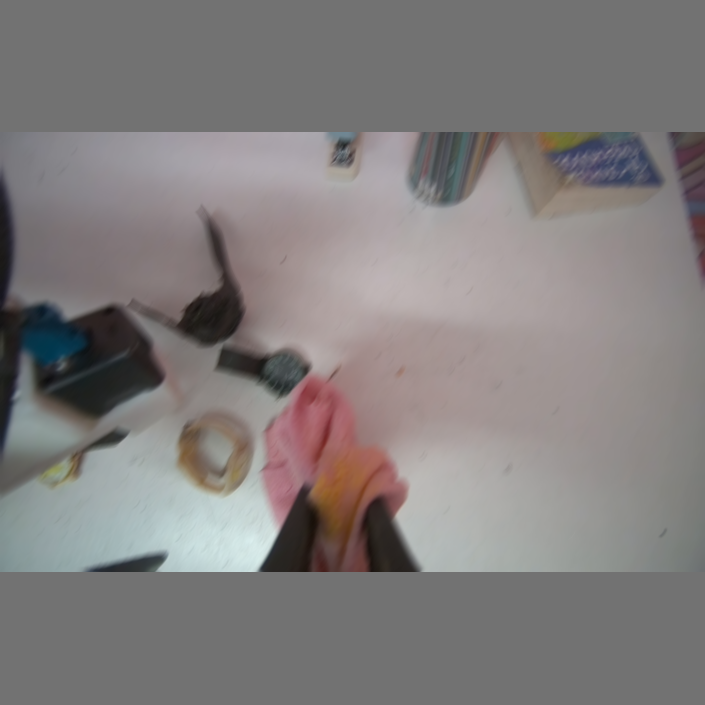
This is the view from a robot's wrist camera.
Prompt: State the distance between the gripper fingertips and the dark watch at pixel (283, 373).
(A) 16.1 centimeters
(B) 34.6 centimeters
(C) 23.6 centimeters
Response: (A) 16.1 centimeters

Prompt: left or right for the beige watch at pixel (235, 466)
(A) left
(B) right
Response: (A) left

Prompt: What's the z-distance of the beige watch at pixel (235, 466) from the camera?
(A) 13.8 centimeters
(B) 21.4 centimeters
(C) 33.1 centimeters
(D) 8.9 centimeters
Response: (B) 21.4 centimeters

